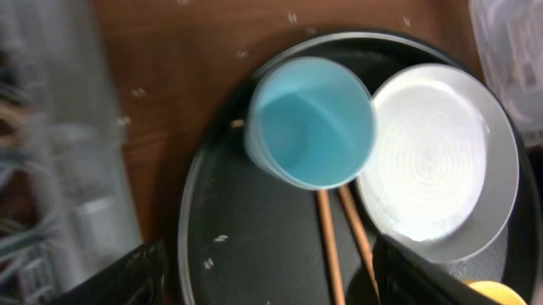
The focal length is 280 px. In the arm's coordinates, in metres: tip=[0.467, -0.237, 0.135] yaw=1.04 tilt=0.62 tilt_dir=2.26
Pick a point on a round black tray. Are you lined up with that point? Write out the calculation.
Round black tray: at (260, 266)
Where the gripper would land, going straight down: (230, 213)
Gap right in the image ≈ 0.026 m
Gap up in the image ≈ -0.045 m
Image right, in the arm's axes = (cos(yaw), sin(yaw)) = (cos(1.04), sin(1.04)) = (0.506, 0.862)
Image up, in the arm's axes = (-sin(yaw), cos(yaw)) = (-0.862, 0.506)
Move = gap right × image right + gap up × image up = 0.026 × (0.506, 0.862) + (-0.045) × (-0.862, 0.506) = (0.052, 0.000) m
New position = tip + move = (0.467, -0.237) + (0.052, 0.000) = (0.519, -0.237) m
Distance to move = √(0.052² + 0.000²) = 0.052 m
Lined up (within 0.02 m)? 0.052 ≥ 0.02, so no
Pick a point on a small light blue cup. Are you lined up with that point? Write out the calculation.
Small light blue cup: at (334, 113)
Where the gripper would land, going straight down: (230, 213)
Gap right in the image ≈ 0.059 m
Gap up in the image ≈ 0.071 m
Image right, in the arm's axes = (cos(yaw), sin(yaw)) = (cos(1.04), sin(1.04)) = (0.506, 0.862)
Image up, in the arm's axes = (-sin(yaw), cos(yaw)) = (-0.862, 0.506)
Move = gap right × image right + gap up × image up = 0.059 × (0.506, 0.862) + 0.071 × (-0.862, 0.506) = (-0.031, 0.087) m
New position = tip + move = (0.467, -0.237) + (-0.031, 0.087) = (0.436, -0.150) m
Distance to move = √((-0.031)² + 0.087²) = 0.092 m
Lined up (within 0.02 m)? 0.092 ≥ 0.02, so no
